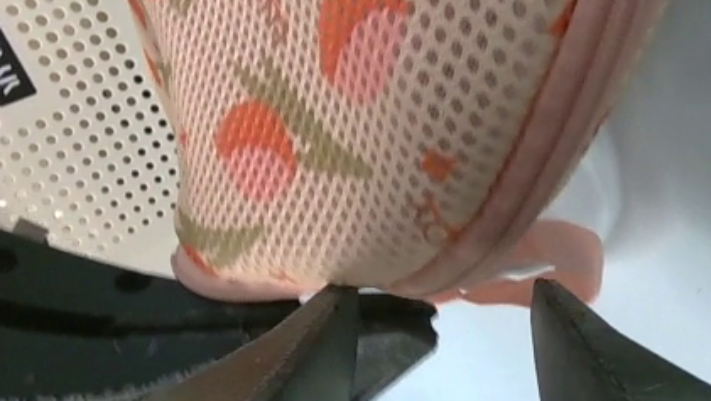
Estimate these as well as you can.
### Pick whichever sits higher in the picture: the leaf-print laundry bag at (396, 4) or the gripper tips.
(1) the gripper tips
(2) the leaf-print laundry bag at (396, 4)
(2) the leaf-print laundry bag at (396, 4)

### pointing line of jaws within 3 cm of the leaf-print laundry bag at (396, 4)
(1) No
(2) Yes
(1) No

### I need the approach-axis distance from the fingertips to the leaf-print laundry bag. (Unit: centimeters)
1.2 cm

